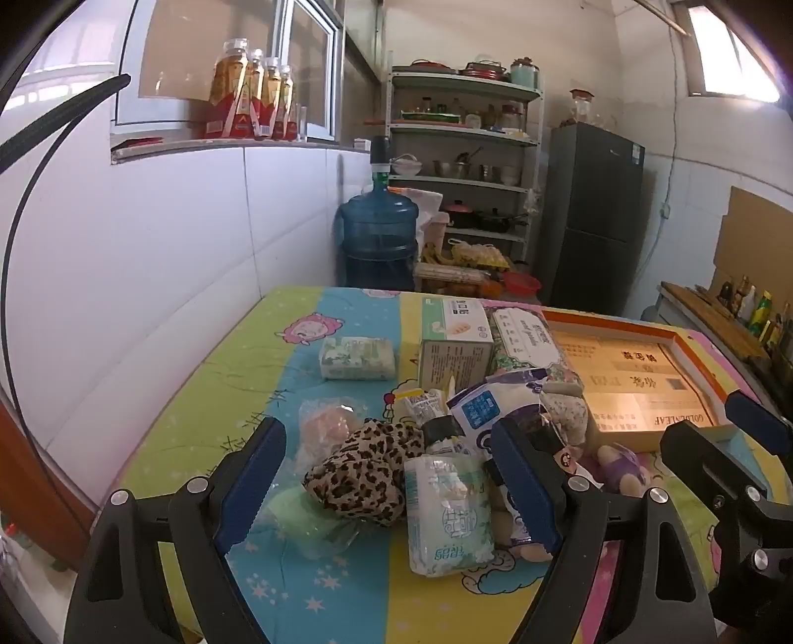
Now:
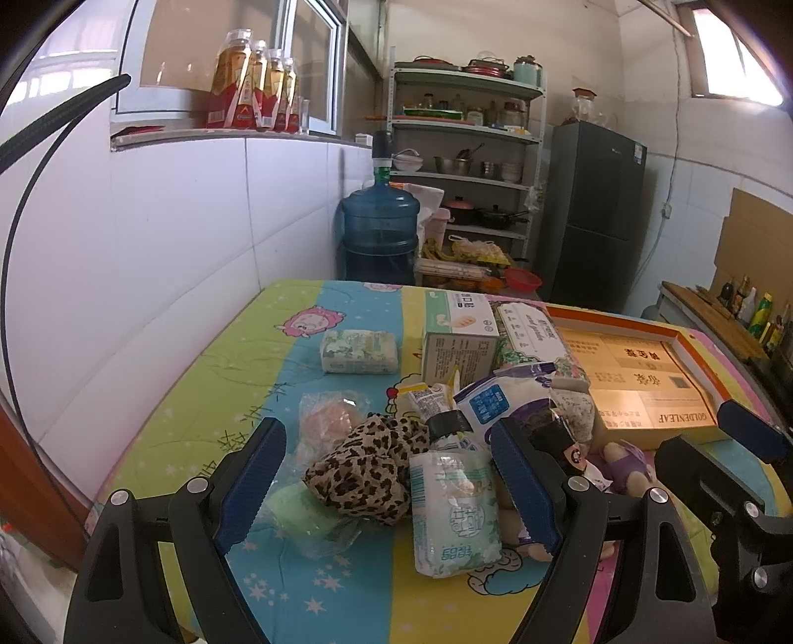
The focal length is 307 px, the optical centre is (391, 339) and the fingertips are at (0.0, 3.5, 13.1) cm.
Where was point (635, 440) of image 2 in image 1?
[629, 443]
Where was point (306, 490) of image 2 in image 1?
[305, 493]
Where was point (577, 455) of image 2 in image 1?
[567, 459]
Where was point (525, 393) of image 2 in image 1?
[516, 398]
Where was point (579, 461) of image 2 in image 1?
[568, 465]
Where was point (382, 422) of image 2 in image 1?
[378, 427]
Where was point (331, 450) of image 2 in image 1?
[329, 454]
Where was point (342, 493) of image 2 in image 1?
[339, 496]
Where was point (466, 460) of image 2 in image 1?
[459, 464]
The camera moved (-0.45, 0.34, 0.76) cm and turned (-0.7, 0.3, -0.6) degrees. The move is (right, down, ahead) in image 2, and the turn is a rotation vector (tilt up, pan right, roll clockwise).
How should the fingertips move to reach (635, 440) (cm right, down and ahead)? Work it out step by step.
In image 1: (629, 443)
Lens distortion: too large to triangulate
Depth ~ 20.4 cm
Right of the camera ~ 22.6 cm
Down from the camera ~ 9.3 cm
Offset = (right, down, depth) - fingertips = (22.6, 9.3, 20.4) - (0.0, 3.5, 13.1) = (22.6, 5.8, 7.3) cm
Would closing now pinch that exact spot? no
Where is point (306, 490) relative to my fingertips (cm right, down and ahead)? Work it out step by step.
In image 1: (305, 493)
Lens distortion: too large to triangulate
Depth ~ 16.5 cm
Right of the camera ~ -5.2 cm
Down from the camera ~ 9.1 cm
Offset = (right, down, depth) - fingertips = (-5.2, 9.1, 16.5) - (0.0, 3.5, 13.1) = (-5.2, 5.6, 3.4) cm
Would closing now pinch that exact spot? no
